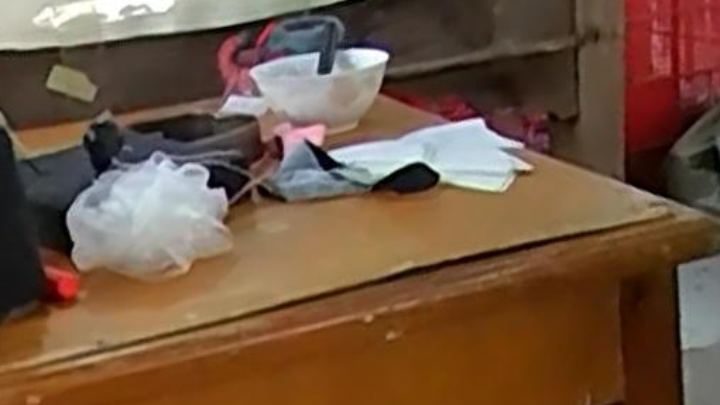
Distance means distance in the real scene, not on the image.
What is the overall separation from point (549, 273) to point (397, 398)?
0.388 feet

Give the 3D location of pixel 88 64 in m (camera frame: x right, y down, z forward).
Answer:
(-0.291, -0.148, 1.205)

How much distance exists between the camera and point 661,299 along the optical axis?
2.339 feet

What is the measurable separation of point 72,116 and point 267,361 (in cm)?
66.6

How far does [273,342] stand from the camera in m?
0.596

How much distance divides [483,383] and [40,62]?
2.416ft

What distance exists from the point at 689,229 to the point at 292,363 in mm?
249

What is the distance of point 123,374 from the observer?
0.576 meters

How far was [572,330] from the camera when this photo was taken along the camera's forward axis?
0.659m

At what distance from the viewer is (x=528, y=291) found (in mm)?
648

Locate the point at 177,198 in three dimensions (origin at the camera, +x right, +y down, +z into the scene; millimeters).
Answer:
(-111, -3, 683)

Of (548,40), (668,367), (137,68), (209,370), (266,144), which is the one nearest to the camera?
(209,370)

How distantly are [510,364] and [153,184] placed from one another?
0.779ft

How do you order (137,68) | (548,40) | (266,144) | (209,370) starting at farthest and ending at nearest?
(548,40), (137,68), (266,144), (209,370)

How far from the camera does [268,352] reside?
597 mm

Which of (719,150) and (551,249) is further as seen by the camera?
(719,150)

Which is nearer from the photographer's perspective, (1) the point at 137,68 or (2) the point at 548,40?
(1) the point at 137,68

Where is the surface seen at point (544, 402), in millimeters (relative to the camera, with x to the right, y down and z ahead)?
(109, 119, 672)

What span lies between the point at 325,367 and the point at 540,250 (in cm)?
14.3

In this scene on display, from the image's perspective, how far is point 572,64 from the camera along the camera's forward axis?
1.481m

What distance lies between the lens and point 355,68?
1.053 m

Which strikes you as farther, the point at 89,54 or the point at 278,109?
the point at 89,54

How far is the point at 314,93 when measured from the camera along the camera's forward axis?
1002 mm
